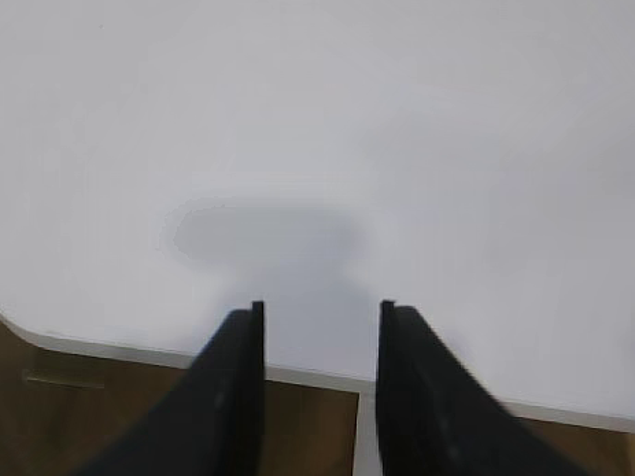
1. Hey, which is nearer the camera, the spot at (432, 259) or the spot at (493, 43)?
The spot at (432, 259).
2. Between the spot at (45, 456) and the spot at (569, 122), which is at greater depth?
The spot at (45, 456).
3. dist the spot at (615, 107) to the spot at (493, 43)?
0.093 m.
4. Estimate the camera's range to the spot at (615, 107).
0.448 m.
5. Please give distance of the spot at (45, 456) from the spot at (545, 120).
0.891 m.
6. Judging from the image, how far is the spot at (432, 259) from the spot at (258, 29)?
0.202 m.
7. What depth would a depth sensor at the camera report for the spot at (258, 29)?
0.450 m.
